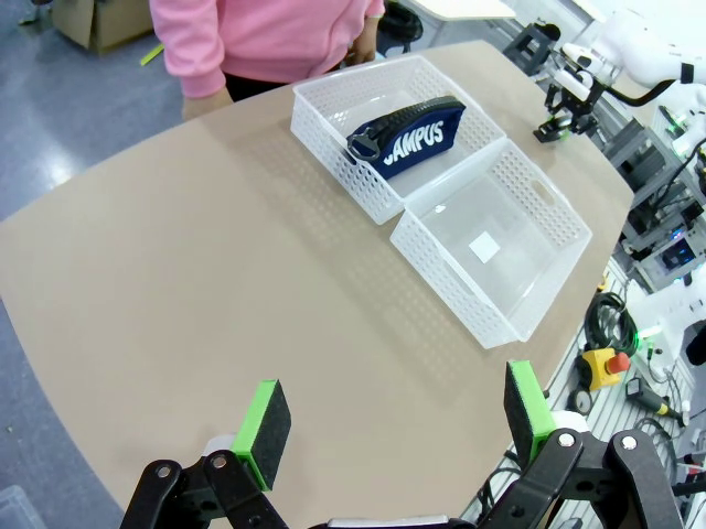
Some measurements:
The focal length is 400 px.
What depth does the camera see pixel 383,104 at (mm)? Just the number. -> 640
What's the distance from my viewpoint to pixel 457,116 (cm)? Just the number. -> 60.2
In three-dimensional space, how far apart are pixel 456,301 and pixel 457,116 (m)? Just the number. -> 0.315
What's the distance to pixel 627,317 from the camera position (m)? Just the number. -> 0.792
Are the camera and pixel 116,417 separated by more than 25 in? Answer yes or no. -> No
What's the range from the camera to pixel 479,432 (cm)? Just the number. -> 43.9
